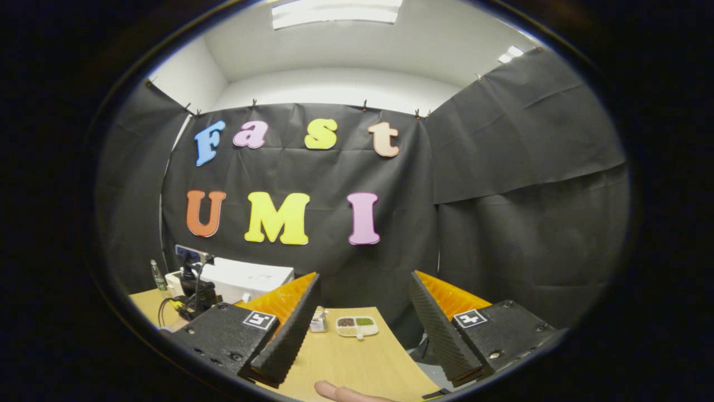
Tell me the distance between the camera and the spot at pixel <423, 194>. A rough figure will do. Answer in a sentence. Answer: The distance from the camera to the spot at pixel <423, 194> is 998 mm.
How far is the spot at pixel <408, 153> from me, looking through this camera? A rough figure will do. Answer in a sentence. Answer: The camera depth at the spot at pixel <408, 153> is 1017 mm.
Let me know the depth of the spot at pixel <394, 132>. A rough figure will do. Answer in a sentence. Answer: The camera sees the spot at pixel <394, 132> at a depth of 1057 mm.
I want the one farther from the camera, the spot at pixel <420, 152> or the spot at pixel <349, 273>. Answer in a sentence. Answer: Between the spot at pixel <420, 152> and the spot at pixel <349, 273>, the more distant from the lens is the spot at pixel <420, 152>.
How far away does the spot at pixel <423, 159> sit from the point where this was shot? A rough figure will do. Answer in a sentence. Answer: The depth of the spot at pixel <423, 159> is 1042 mm.
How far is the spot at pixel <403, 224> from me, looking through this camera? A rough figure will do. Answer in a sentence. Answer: Along the camera's viewing axis, the spot at pixel <403, 224> is 962 mm out.
